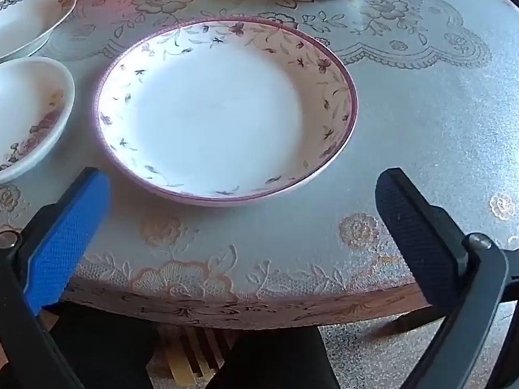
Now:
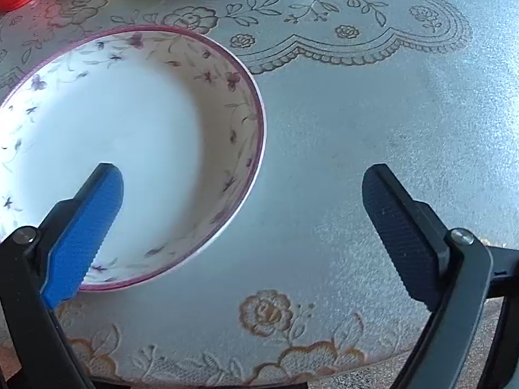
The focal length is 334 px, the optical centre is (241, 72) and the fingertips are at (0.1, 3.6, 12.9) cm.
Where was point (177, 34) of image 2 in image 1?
[275, 27]
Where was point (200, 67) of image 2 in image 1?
[293, 55]
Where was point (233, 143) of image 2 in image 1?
[326, 109]
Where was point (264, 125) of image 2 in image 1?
[356, 93]
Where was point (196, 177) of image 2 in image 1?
[299, 130]
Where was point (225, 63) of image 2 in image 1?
[317, 52]
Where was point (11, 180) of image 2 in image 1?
[123, 125]
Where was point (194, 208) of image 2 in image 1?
[301, 151]
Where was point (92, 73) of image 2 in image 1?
[196, 50]
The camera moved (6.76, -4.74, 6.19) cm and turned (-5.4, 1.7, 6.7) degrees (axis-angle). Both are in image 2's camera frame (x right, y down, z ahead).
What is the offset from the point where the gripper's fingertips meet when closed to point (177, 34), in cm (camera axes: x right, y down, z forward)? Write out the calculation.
Same point in image 1: (275, 27)
Lens distortion: small
With the camera's turn undone = (275, 27) rotated by (5.4, -1.7, -6.7) degrees = (258, -9)
Disparity in x = 258 - 177 = 81 px
Pixels from centre = 258 - 241 = 17 px
Depth = (focal length * move right - pixels from centre * move ahead) / disparity = (334 * 6.76 - 17 * 6.19) / 81 = (2257.84 - 105.23) / 81 = 2152.61 / 81 = 26.6 cm
Right of the camera = (x - centre x) * depth / focal length = (177 - 241) * 26.6 / 334 = -5.1 cm
Down from the camera = (y - centre y) * depth / focal length = (34 - 72) * 26.6 / 334 = -3.0 cm
From the fingertips = (right, down, depth) - fingertips = (-5.1, -3.0, 26.6) - (0.1, 3.6, 12.9) = (-5.2, -6.6, 13.7) cm
Is that point where the fingertips would close? no
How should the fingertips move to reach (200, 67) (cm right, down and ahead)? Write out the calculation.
Same point in image 1: (293, 55)
Lens distortion: small
With the camera's turn undone = (293, 55) rotated by (5.4, -1.7, -6.7) degrees = (279, 18)
Disparity in x = 279 - 200 = 79 px
Pixels from centre = 279 - 241 = 38 px
Depth = (focal length * move right - pixels from centre * move ahead) / disparity = (334 * 6.76 - 38 * 6.19) / 79 = (2257.84 - 235.22) / 79 = 2022.62 / 79 = 25.6 cm
Right of the camera = (x - centre x) * depth / focal length = (200 - 241) * 25.6 / 334 = -3.1 cm
Down from the camera = (y - centre y) * depth / focal length = (67 - 72) * 25.6 / 334 = -0.4 cm
From the fingertips = (right, down, depth) - fingertips = (-3.1, -0.4, 25.6) - (0.1, 3.6, 12.9) = (-3.2, -4.0, 12.7) cm
Is that point where the fingertips would close? no
